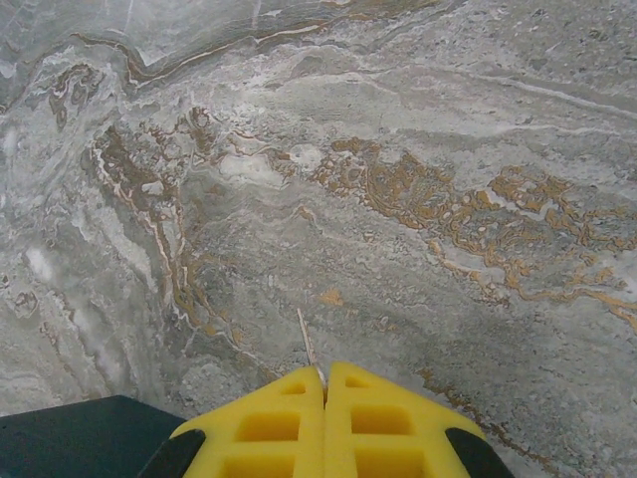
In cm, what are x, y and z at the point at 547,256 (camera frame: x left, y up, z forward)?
(-7.8, -0.6, 13.3)

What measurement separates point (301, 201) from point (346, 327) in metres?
0.059

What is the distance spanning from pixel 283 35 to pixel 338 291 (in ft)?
0.447

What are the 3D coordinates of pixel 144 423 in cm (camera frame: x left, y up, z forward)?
(7.1, -7.5, 15.6)

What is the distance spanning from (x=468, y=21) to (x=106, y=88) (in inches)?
8.67

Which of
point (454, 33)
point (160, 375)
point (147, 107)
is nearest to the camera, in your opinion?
point (454, 33)

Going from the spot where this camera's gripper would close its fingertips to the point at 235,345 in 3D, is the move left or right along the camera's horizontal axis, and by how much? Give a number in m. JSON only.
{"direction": "left", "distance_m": 0.039}

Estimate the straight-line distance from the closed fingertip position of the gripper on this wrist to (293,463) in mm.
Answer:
37

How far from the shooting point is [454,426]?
0.064 metres

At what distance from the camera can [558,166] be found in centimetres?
13.7

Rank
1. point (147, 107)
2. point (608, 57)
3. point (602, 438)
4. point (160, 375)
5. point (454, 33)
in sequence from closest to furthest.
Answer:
1. point (602, 438)
2. point (608, 57)
3. point (454, 33)
4. point (160, 375)
5. point (147, 107)

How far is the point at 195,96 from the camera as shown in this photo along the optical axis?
217 millimetres

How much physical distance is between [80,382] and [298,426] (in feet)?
0.633

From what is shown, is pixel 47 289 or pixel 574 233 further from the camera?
pixel 47 289

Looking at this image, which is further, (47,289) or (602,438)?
(47,289)

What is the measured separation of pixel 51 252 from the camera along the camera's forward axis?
23.9cm

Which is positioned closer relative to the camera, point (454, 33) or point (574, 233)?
point (574, 233)

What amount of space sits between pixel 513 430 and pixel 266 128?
6.37 inches

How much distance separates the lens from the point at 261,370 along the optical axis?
0.546ft

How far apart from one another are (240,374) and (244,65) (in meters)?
0.157

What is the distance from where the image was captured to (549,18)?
149 millimetres

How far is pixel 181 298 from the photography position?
19.1 centimetres

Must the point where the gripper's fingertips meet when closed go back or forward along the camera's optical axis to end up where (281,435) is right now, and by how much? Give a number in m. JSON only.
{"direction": "back", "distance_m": 0.019}

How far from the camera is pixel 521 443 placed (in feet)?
0.409

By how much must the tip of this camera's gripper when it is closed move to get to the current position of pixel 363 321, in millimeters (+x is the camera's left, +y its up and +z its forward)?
(-16, 3, 60)

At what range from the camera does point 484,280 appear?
139 millimetres

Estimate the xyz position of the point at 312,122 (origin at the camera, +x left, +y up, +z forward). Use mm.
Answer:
(4, 55, 182)
